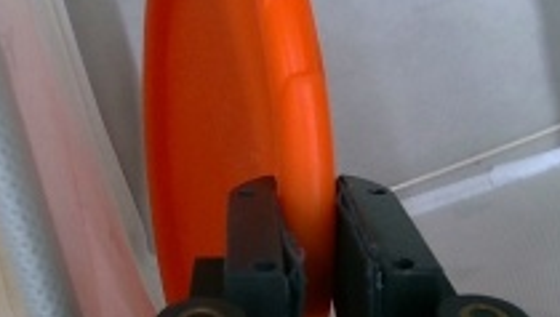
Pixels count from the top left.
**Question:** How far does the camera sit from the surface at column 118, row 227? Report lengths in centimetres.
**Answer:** 26.1 cm

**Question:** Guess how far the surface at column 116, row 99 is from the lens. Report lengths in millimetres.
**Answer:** 257 mm

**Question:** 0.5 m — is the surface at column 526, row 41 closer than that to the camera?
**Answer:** yes

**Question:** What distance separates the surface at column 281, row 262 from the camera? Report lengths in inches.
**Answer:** 3.1 in

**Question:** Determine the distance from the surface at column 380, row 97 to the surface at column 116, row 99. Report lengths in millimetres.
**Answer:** 123 mm

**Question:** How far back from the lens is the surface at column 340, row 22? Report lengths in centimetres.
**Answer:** 27.2 cm

